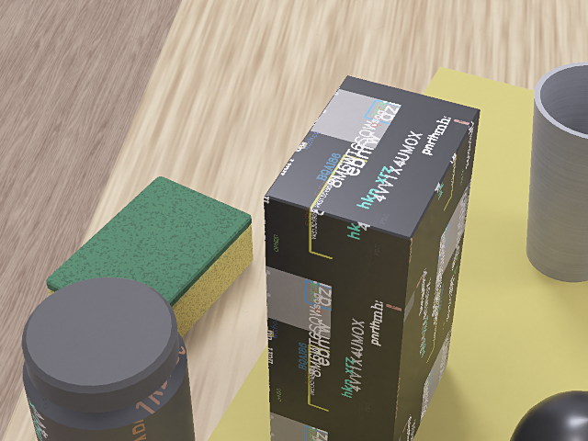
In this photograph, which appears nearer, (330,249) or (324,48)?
(330,249)

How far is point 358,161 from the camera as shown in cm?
48.2

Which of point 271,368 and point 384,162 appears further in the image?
point 271,368

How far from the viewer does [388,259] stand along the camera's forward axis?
0.461 m

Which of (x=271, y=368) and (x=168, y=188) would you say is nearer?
(x=271, y=368)

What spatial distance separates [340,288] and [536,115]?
0.184 m

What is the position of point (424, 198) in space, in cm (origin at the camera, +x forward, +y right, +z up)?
(46.5, 5.1, 0.8)

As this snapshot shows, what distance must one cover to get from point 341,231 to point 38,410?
0.436ft

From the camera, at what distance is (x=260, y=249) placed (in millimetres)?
687

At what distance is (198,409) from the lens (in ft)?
1.978

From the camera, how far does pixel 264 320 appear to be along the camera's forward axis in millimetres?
647

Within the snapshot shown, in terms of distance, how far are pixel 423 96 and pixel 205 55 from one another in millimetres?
342

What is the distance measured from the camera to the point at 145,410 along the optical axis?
439mm

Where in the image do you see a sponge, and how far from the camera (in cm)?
[168,248], 63.7 cm

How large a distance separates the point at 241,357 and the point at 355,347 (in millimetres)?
136

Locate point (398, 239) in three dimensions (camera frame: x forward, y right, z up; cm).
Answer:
(45.1, 4.0, -0.7)

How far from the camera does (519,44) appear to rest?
2.746 ft

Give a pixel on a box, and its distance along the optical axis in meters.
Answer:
[366, 264], 0.468 meters

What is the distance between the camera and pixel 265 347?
633mm
